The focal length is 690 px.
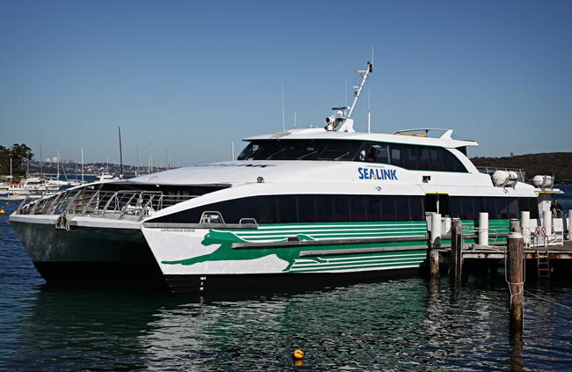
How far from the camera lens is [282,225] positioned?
18094 millimetres

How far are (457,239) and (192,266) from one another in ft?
27.8

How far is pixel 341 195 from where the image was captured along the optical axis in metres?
19.6

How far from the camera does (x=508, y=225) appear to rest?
2430 centimetres

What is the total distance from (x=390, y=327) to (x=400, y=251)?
5737 millimetres

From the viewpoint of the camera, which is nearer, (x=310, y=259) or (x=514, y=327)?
(x=514, y=327)

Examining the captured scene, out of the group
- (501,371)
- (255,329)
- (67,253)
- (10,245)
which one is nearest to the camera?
(501,371)

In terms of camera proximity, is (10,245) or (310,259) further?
(10,245)

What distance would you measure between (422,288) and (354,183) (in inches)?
143

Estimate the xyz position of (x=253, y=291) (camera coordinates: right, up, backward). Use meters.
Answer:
(-0.84, -2.77, -18.19)

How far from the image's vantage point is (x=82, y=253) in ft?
59.0

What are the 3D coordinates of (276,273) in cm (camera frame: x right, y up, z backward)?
(-24, -231, -1817)

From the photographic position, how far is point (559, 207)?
2889 cm

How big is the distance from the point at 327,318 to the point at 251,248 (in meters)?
2.77

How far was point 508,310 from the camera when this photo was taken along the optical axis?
17547mm

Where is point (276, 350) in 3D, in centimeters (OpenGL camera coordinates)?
(-18, -322, -1358)

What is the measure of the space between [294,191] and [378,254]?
369 cm

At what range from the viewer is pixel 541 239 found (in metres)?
23.9

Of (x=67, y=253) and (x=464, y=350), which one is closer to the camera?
(x=464, y=350)

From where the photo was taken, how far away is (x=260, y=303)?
17.2 m

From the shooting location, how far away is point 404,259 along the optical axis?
21.2 m

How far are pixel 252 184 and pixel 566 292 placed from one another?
983 centimetres

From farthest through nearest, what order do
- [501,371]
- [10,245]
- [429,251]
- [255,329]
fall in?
[10,245]
[429,251]
[255,329]
[501,371]
